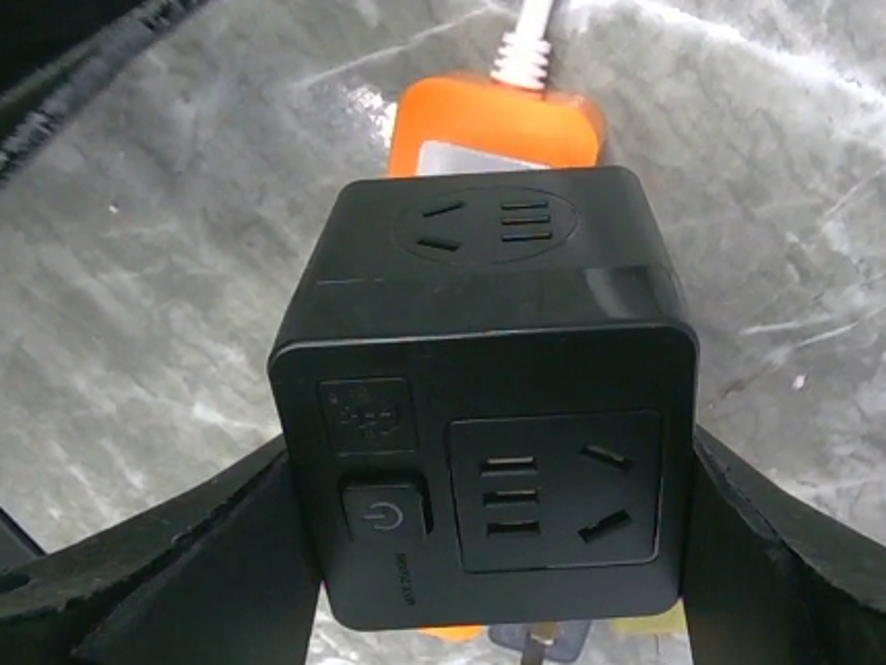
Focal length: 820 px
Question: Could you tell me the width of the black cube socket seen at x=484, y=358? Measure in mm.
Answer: ~57 mm

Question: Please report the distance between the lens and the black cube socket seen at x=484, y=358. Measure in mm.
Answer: ~109 mm

